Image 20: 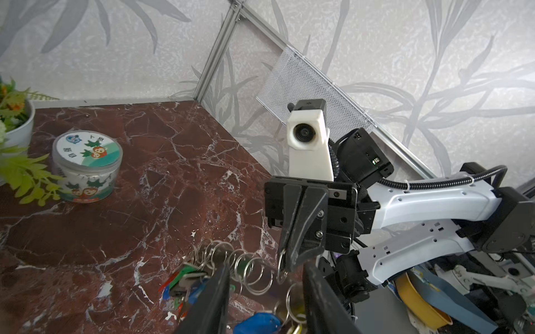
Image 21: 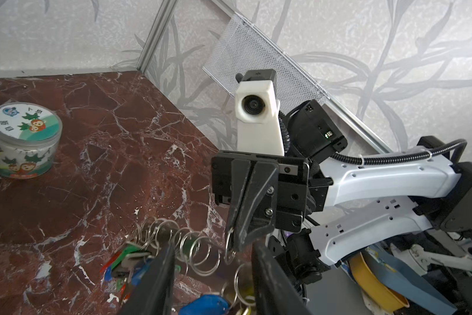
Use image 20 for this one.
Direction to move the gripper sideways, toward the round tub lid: left.
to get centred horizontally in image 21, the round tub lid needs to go right.
